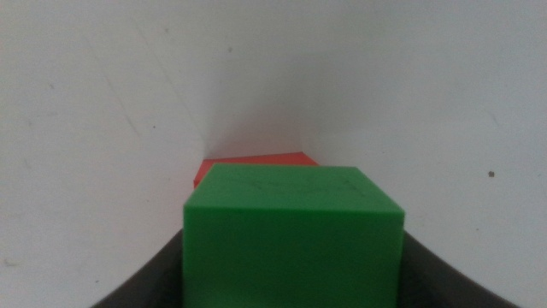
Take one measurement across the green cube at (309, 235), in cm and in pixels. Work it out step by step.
True span ≈ 5.6 cm
Opposite edges: (184, 235), (403, 235)
Apparent span = 403 - 184 = 219 px
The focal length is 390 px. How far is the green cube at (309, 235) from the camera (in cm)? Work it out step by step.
Distance = focal length * true span / apparent span = 390 * 5.6 / 219 = 10.0 cm
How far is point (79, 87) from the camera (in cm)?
17.6
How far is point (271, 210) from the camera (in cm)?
9.6
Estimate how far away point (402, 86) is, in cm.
19.5
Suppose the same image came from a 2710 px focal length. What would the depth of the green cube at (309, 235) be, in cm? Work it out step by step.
Distance = focal length * true span / apparent span = 2710 * 5.6 / 219 = 69.3 cm
